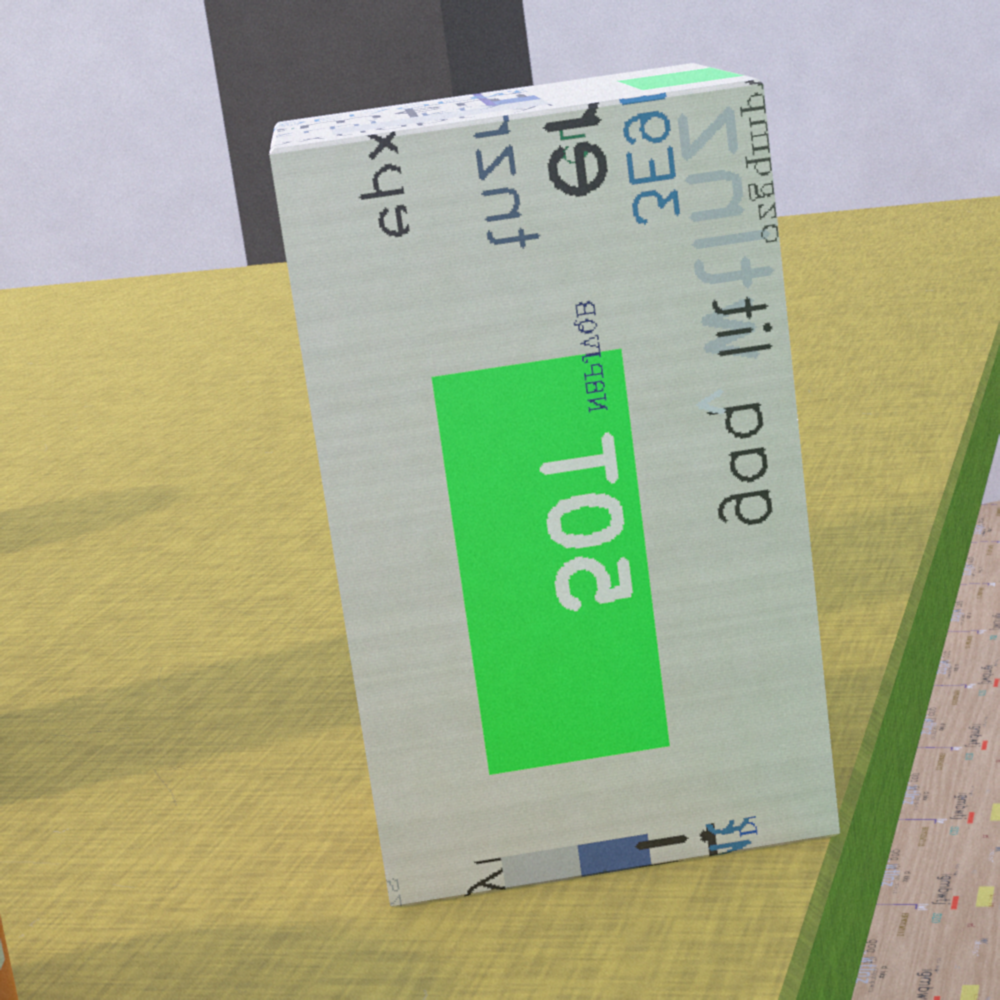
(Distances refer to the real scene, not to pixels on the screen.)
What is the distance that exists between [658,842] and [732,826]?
0.013m

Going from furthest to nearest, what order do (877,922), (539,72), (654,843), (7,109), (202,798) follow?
(539,72), (7,109), (877,922), (202,798), (654,843)

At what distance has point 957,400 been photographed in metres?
0.678

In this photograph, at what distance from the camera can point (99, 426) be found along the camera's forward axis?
0.826 meters

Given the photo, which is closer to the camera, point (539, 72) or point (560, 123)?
point (560, 123)

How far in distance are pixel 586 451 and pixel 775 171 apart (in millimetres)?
3181

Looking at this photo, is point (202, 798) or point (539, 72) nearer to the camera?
point (202, 798)

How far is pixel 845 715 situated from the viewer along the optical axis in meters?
0.431

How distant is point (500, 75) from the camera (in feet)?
5.973

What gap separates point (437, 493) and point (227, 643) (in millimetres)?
192

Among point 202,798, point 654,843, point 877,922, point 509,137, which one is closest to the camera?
point 509,137

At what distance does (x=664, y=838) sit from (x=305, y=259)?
0.389 feet

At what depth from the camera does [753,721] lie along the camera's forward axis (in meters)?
0.369

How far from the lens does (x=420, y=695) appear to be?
1.188 ft

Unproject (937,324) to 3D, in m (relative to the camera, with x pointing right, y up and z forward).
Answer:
(0.164, 0.066, 0.799)

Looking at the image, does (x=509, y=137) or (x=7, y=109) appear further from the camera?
(x=7, y=109)

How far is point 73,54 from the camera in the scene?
3127 millimetres

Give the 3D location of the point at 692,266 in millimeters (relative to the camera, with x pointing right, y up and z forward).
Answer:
(31, 38, 349)

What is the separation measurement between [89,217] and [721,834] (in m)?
2.923

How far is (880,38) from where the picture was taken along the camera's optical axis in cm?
346.3

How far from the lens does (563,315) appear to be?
349 millimetres

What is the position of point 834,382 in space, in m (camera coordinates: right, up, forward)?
(0.114, 0.040, 0.727)

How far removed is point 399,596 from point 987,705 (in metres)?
2.536
